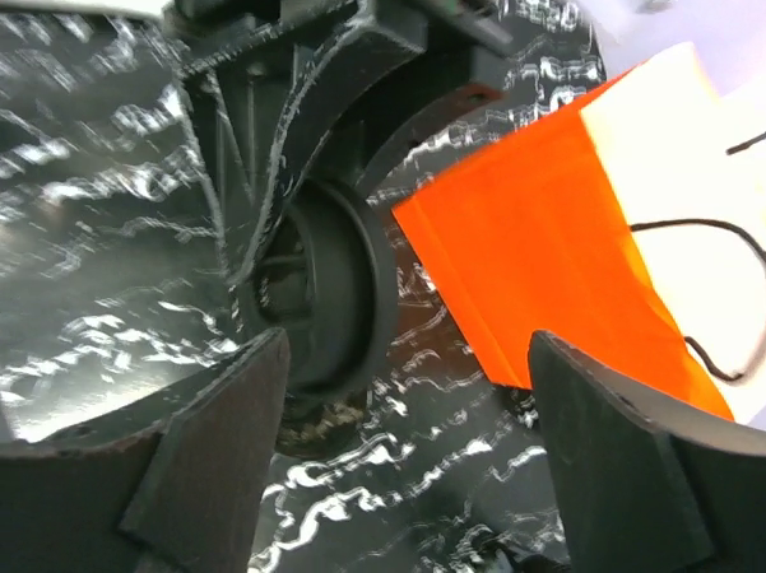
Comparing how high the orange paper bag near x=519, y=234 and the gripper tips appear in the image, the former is higher.
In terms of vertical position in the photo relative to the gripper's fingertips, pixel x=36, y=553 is further down.
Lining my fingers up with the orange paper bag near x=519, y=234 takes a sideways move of 7.8cm right.
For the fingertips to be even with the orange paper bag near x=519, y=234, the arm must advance 16.8cm.
